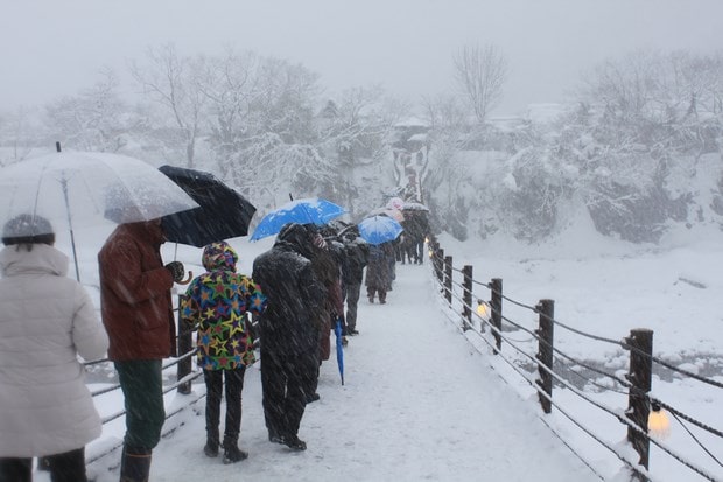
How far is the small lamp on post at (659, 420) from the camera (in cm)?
427.7
